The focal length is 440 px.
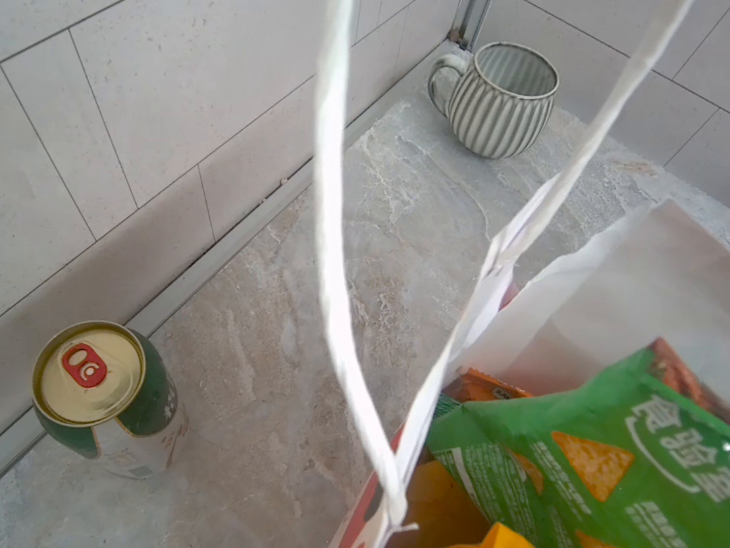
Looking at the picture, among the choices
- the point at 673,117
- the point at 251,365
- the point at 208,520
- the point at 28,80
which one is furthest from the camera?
the point at 673,117

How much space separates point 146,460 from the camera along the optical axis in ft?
0.818

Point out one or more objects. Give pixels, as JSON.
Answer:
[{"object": "paper bag", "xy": [678, 293]}]

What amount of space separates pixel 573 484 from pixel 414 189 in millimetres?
379

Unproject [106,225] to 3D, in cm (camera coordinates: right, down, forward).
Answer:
(-18.2, -3.0, 30.2)

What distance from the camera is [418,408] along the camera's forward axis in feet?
0.392

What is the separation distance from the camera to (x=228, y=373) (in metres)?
0.340

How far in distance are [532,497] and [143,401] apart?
0.607ft

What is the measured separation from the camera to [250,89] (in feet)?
1.190

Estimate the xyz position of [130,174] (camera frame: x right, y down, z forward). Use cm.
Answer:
(-16.2, -6.2, 29.9)

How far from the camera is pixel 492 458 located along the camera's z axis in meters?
0.159

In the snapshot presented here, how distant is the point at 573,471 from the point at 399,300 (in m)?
0.281

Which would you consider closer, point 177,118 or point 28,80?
point 28,80

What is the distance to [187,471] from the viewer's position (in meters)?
0.296

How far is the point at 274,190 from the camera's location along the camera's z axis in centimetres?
46.8

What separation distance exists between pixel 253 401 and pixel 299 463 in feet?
0.190

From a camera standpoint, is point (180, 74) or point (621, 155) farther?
point (621, 155)

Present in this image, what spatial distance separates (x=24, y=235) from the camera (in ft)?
0.822
